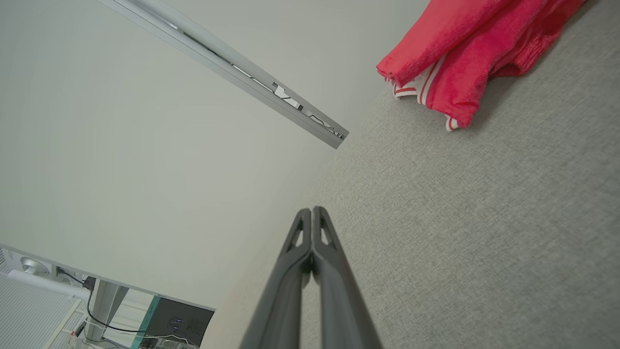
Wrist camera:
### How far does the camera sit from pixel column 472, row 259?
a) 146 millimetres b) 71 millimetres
a

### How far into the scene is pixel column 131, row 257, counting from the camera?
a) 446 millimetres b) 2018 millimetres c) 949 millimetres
c

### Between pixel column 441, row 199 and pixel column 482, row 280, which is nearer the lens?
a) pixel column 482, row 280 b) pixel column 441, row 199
a

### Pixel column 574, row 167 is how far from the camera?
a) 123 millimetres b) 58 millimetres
a

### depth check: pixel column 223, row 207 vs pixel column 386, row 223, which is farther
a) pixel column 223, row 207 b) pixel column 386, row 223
a

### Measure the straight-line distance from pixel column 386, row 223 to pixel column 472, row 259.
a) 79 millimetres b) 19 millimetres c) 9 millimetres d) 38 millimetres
a

